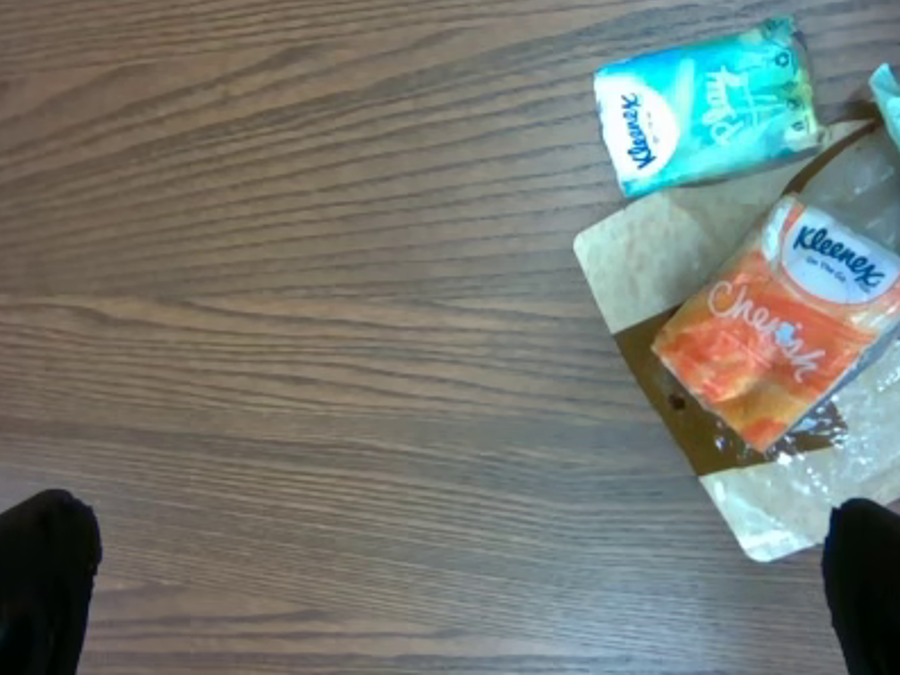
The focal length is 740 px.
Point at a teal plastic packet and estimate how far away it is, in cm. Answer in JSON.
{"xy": [703, 105], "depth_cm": 26.3}
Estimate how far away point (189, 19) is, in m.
0.356
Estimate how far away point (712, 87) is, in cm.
26.1
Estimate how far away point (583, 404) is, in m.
0.321
